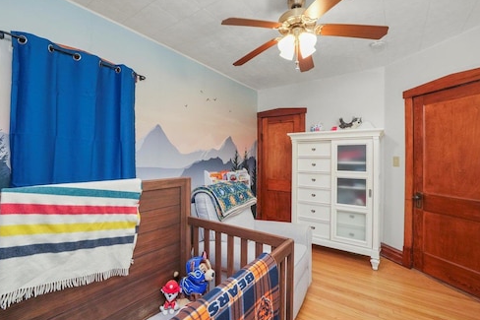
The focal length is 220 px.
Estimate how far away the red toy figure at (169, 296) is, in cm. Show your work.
Endpoints: (172, 279), (170, 313)
Real span ≈ 20.4 cm
Apparent span = √((172 − 170)² + (313 − 279)²) = 34 px
Distance from the camera = focal length × real span / apparent span = 220 × 20.4 / 34 = 132.0 cm
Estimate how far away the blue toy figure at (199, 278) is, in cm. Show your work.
Endpoints: (205, 251), (189, 299)
Real span ≈ 30.1 cm
Apparent span = √((205 − 189)² + (299 − 251)²) = 51 px
Distance from the camera = focal length × real span / apparent span = 220 × 30.1 / 51 = 129.8 cm
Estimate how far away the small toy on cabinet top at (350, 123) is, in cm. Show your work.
Endpoints: (338, 123), (362, 122)
Real span ≈ 30.7 cm
Apparent span = √((362 − 338)² + (123 − 122)²) = 24 px
Distance from the camera = focal length × real span / apparent span = 220 × 30.7 / 24 = 281.4 cm
